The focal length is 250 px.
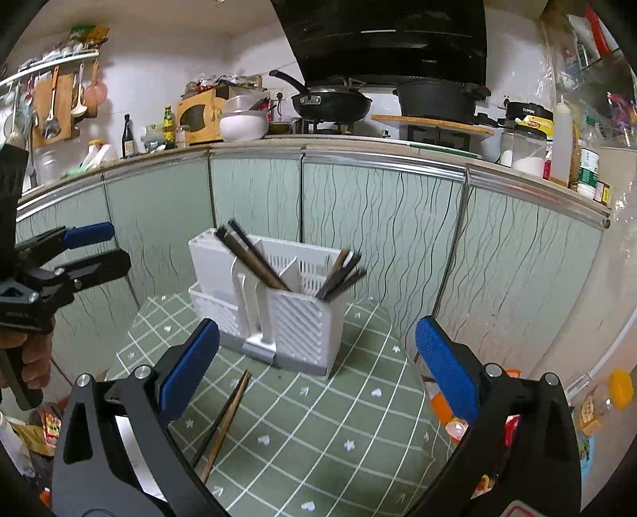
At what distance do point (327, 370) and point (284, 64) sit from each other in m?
1.522

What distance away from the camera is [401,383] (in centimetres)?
32.7

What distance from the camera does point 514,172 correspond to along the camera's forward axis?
0.388 metres

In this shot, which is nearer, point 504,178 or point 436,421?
point 436,421

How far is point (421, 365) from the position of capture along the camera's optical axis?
0.707 m

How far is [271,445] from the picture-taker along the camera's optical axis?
23.7 centimetres

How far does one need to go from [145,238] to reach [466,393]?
93.6cm

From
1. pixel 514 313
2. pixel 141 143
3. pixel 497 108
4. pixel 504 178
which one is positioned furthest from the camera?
pixel 141 143

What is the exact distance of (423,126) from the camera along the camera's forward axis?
706mm

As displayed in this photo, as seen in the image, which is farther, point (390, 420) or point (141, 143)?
point (141, 143)

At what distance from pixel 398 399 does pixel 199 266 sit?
0.363 meters

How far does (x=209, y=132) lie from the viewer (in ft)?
3.379

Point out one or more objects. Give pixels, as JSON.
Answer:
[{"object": "wall", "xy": [149, 73]}]

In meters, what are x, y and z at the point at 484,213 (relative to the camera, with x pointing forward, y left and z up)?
(0.454, -0.381, 0.094)

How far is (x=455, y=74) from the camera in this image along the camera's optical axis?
67.3 cm

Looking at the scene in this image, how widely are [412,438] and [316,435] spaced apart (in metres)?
0.128

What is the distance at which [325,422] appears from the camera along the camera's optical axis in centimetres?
27.3

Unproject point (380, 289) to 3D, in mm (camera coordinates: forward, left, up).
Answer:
(695, -190, -102)
